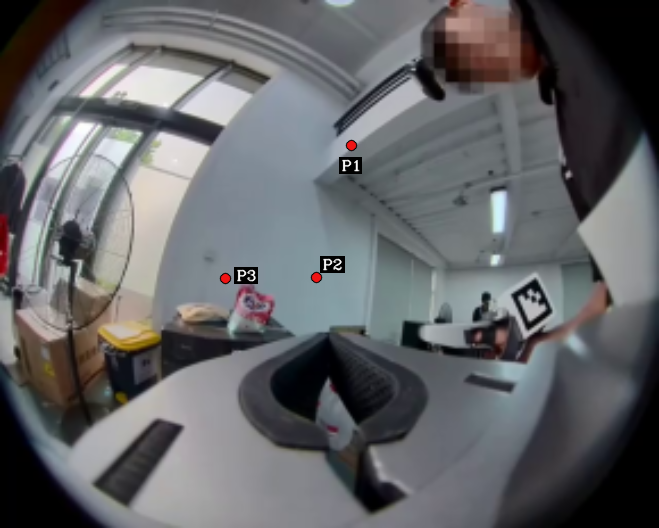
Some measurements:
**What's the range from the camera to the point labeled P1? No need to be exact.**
The point labeled P1 is at a depth of 1.2 metres.

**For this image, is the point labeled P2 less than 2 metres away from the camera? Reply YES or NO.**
YES

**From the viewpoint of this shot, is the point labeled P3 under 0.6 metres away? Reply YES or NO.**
NO

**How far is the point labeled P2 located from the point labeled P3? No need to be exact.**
Measured point to point, the point labeled P2 and the point labeled P3 are 0.9 metres apart.

